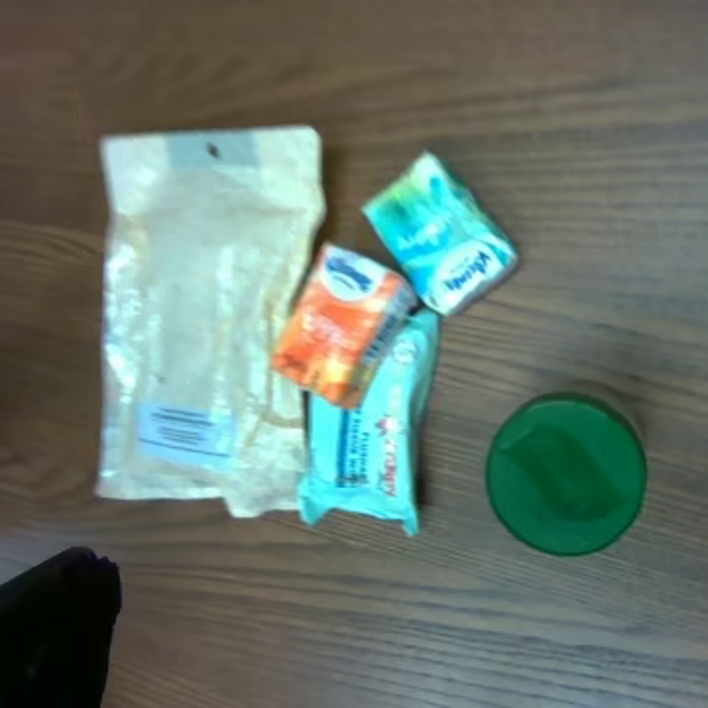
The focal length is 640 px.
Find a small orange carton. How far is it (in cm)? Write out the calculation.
Pixel: (358, 297)
Edges: (311, 390), (376, 261)
Span in the image = √((376 - 311)² + (390 - 261)²) = 144 px
Physical span ≈ 7.4 cm
Depth = focal length × physical span / span in the image = 640 × 7.4 / 144 = 32.9 cm
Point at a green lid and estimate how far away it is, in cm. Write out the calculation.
Pixel: (569, 451)
Edges: (566, 394), (566, 555)
Span in the image = 555 - 394 = 161 px
Physical span ≈ 6.6 cm
Depth = focal length × physical span / span in the image = 640 × 6.6 / 161 = 26.2 cm
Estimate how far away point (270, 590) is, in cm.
39.8
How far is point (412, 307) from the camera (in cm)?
34.4
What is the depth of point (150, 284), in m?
0.384
